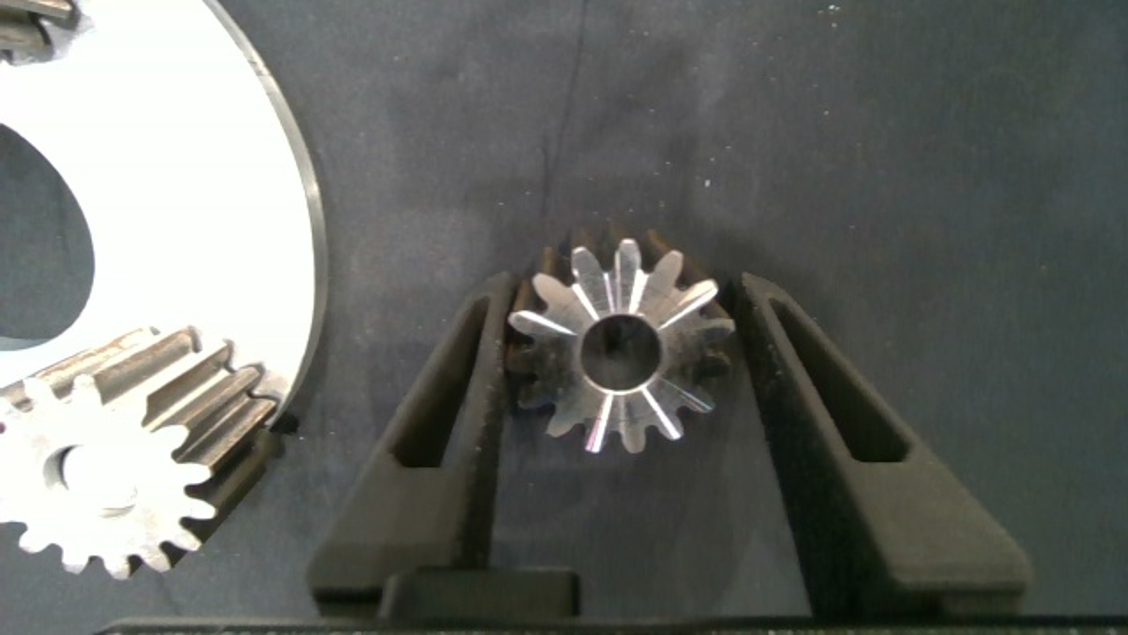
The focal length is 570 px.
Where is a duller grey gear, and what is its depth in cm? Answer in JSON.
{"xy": [131, 422], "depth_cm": 9.6}
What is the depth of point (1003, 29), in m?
0.111
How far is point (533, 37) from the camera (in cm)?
11.0
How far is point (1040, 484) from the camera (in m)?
0.144
